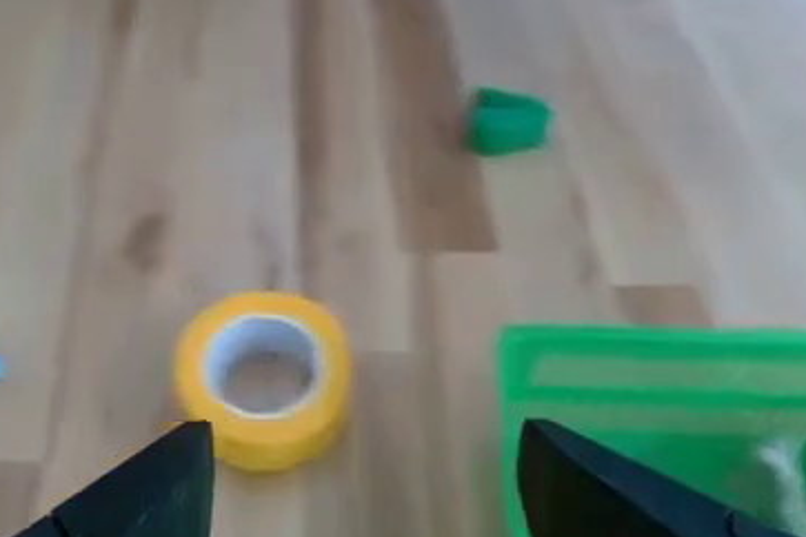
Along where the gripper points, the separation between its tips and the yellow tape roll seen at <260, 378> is 15.8 centimetres.
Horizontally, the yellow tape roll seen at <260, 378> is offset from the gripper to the left.
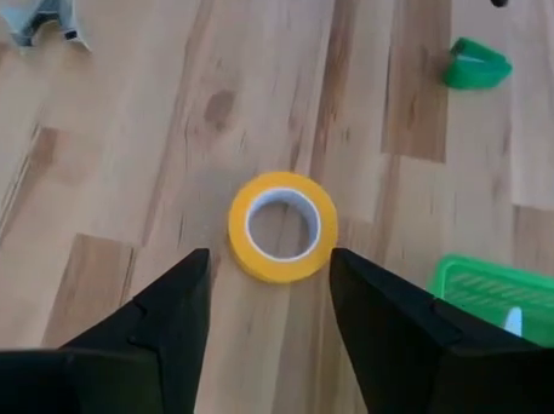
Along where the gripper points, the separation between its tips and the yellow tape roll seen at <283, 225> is 12.6 centimetres.
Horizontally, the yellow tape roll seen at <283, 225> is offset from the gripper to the right.
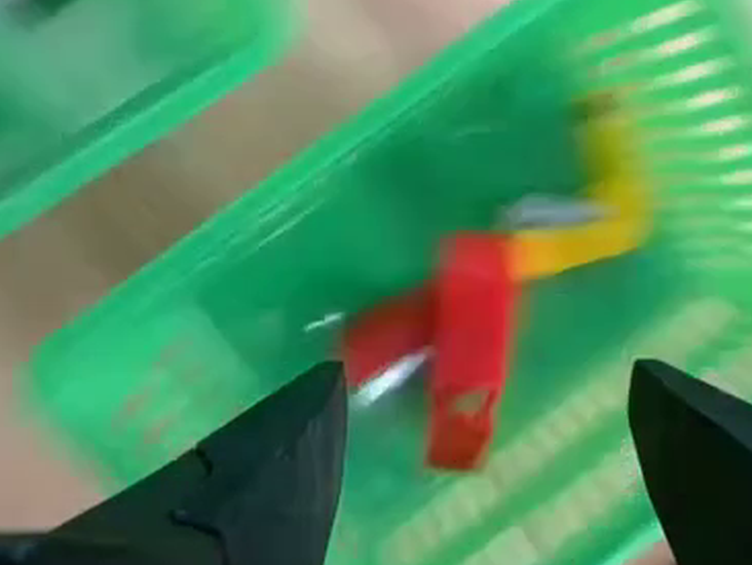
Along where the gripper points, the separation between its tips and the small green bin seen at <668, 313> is 8.6 centimetres.
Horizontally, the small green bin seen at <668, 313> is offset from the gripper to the right.
